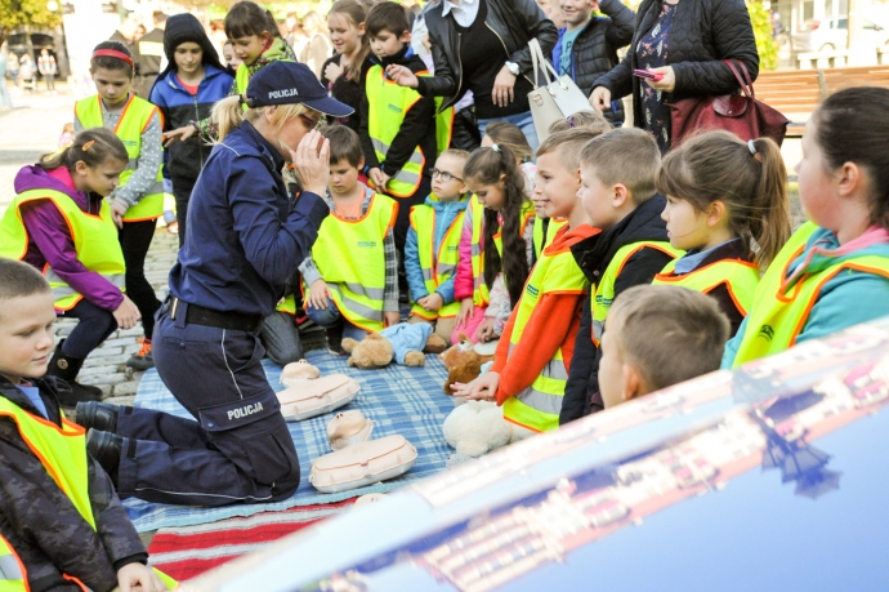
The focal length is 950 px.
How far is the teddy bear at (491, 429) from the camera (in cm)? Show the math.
Endpoints: (456, 452), (522, 427)
Real size ≈ 31.8 cm
Size in pixels = √((522 − 456)² + (452 − 427)²) = 71 px
Depth = focal length × real size ÷ size in pixels = 950 × 31.8 ÷ 71 = 425.5 cm
